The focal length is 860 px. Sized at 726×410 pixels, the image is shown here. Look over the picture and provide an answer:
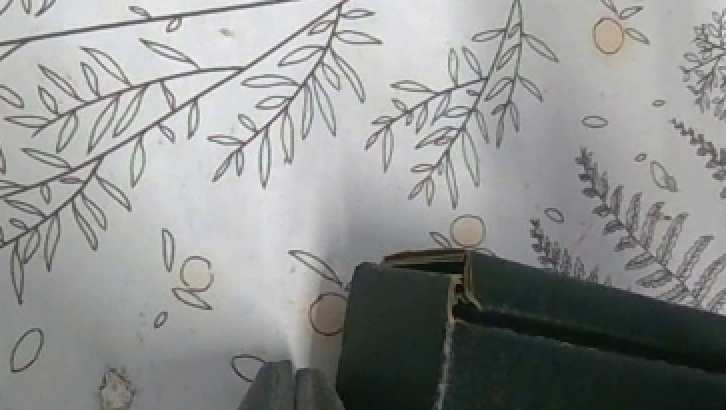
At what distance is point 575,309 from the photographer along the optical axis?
0.144 meters

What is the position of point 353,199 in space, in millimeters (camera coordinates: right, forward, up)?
(-2, 159, 1)

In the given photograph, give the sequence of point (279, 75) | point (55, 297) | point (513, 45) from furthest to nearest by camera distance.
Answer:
point (513, 45) → point (279, 75) → point (55, 297)

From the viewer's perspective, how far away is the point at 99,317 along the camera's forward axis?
0.136 m

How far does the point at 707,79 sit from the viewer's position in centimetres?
20.5

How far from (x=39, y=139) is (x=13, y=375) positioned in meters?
0.037

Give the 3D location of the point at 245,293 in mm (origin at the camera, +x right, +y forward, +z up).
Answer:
(-21, 148, -15)

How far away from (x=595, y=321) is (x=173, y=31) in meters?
0.086

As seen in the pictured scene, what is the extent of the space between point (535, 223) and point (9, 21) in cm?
10.6

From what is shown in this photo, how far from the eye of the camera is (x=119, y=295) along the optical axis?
0.138m

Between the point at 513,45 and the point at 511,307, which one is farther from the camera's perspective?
the point at 513,45

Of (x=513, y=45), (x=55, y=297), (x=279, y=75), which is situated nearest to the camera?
(x=55, y=297)

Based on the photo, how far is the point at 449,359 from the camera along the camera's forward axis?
0.131 metres

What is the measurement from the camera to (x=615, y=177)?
190 mm

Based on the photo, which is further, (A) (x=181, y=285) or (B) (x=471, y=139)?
(B) (x=471, y=139)

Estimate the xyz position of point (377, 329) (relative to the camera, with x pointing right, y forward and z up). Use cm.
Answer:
(0.2, 14.2, -2.1)

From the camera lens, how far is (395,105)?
0.539ft

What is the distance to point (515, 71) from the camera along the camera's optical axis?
17.8 cm

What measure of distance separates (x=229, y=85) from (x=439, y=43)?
4.4 centimetres

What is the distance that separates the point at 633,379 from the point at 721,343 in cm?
2.3

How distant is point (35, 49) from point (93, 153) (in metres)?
0.018

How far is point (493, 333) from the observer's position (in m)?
0.135

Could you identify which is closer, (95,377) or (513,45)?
(95,377)
